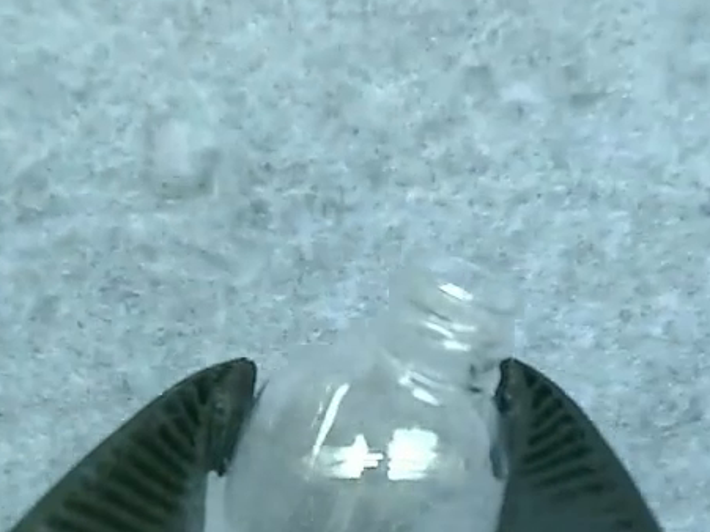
[request] How far does the camera sit from the spot at <251, 77>, in inches? Digits only.
[reply] 5
[request] Could you work out the distance between the spot at <657, 384> and the spot at <251, 77>, in inches? Digits only.
[reply] 4
[request] does the spot at <295, 109> sit closer to the lens than the spot at <657, 384> does
[reply] Yes.
[request] Camera-to-spot at <495, 144> range, in inches? Digits only.
[reply] 6
